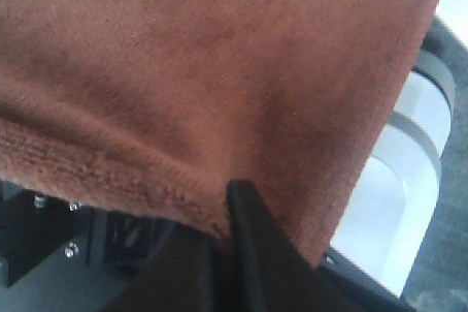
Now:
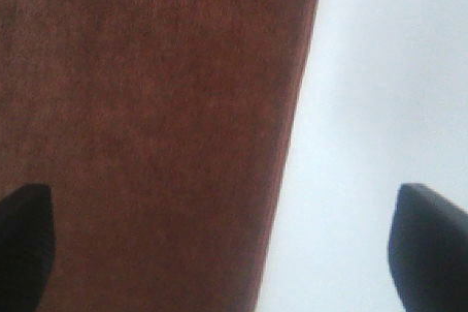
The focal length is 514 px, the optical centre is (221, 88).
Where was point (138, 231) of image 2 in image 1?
out of view
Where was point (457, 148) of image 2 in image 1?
out of view
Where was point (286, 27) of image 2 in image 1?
out of view
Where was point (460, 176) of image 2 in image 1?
out of view
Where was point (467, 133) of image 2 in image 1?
out of view
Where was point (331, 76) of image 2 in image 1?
out of view
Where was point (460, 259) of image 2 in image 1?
on the gripper
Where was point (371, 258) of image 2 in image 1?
out of view
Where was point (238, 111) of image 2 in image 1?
out of view
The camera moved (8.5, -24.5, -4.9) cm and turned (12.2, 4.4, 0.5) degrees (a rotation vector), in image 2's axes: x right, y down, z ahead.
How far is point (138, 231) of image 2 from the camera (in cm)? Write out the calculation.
In image 1: out of view, so can't triangulate
Depth ≈ 29.9 cm
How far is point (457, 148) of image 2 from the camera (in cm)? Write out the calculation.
In image 1: out of view, so can't triangulate
Depth ≈ 23.2 cm
